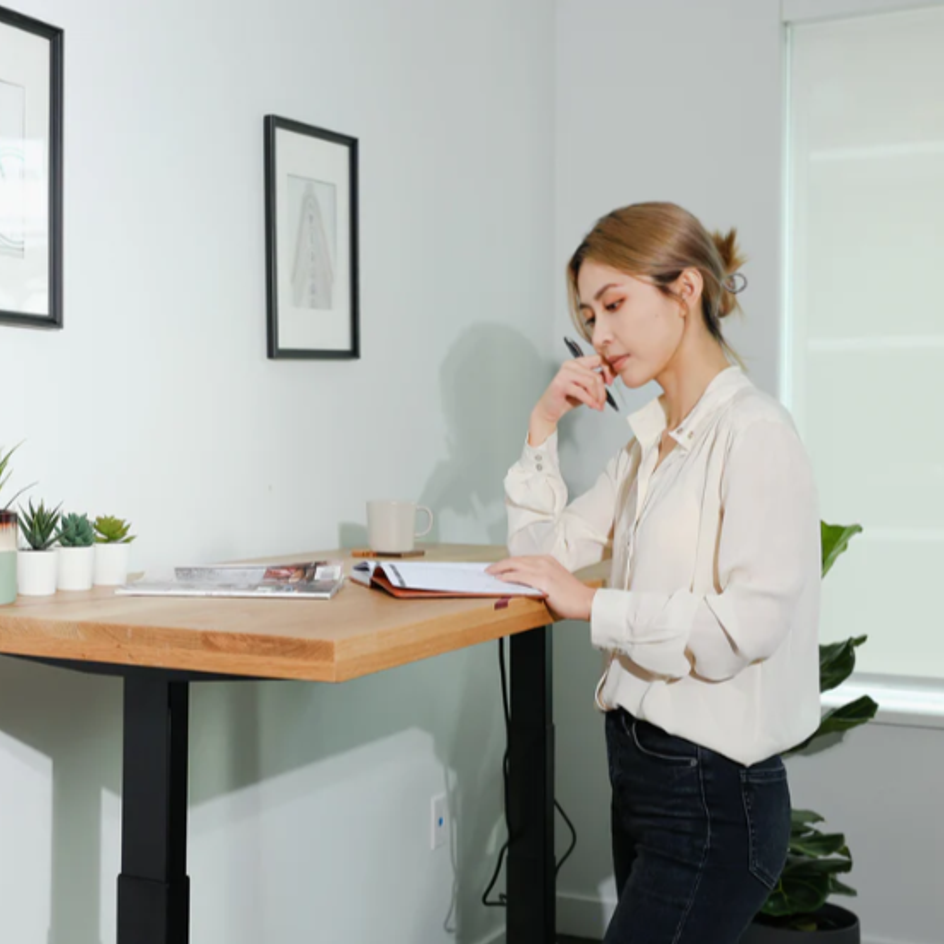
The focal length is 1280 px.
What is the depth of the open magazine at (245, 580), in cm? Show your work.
Opposite edges: (124, 584), (344, 584)
Physical size ≈ 26.4 cm
Apparent size = 344 − 124 = 220 px
Distance = focal length × physical size / apparent size = 1280 × 26.4 / 220 = 153.6 cm
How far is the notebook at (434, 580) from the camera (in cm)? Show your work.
Opposite edges: (350, 572), (540, 595)
Physical size ≈ 23.1 cm
Apparent size = √((540 − 350)² + (595 − 572)²) = 191 px
Distance = focal length × physical size / apparent size = 1280 × 23.1 / 191 = 154.8 cm
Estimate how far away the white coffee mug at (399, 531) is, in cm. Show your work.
Opposite edges: (366, 525), (433, 525)
Physical size ≈ 10.9 cm
Apparent size = 433 − 366 = 67 px
Distance = focal length × physical size / apparent size = 1280 × 10.9 / 67 = 208.2 cm
